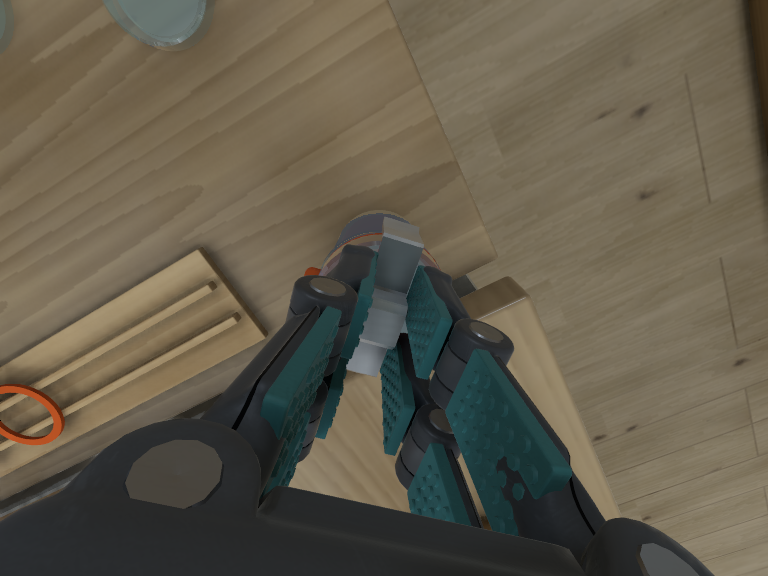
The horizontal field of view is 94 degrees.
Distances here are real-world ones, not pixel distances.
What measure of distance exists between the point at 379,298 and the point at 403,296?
1.3 centimetres

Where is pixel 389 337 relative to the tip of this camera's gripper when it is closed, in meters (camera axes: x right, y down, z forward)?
(0.004, 0.001, 0.006)

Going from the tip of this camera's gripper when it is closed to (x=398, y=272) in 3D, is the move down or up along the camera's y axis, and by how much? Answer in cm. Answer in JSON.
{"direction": "up", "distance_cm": 2.3}

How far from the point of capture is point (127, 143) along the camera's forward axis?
8.93 inches

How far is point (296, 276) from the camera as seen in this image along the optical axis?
0.261 meters

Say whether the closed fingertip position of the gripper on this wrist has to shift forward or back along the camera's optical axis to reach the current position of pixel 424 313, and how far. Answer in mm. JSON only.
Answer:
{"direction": "back", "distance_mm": 18}

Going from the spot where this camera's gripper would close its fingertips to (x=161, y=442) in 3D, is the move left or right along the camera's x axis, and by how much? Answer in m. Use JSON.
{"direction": "left", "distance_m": 0.021}

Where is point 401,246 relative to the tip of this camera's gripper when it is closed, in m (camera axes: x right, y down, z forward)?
(0.008, -0.033, 0.007)

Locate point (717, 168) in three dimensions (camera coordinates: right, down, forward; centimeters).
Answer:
(97.7, -35.0, 104.4)

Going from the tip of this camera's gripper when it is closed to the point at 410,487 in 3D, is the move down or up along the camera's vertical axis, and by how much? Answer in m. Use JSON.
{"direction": "down", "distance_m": 0.039}

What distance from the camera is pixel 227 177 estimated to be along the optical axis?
0.235 m

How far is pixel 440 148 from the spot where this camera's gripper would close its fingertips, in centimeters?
15.3

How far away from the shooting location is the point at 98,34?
0.206 m

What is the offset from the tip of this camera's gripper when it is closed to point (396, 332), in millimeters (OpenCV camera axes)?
(6, 0, 6)

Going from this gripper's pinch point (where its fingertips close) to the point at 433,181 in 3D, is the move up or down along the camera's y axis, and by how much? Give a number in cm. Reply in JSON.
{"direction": "up", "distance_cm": 8.8}

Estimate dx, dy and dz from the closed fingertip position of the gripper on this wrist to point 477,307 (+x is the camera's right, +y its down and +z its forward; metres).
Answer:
(0.063, -0.004, 0.104)

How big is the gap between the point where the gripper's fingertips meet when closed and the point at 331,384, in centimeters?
3.0

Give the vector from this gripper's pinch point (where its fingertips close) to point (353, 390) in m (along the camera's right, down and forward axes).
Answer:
(-0.019, 0.051, 0.110)

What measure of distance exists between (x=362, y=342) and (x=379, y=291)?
0.026m

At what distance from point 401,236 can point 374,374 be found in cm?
6.2
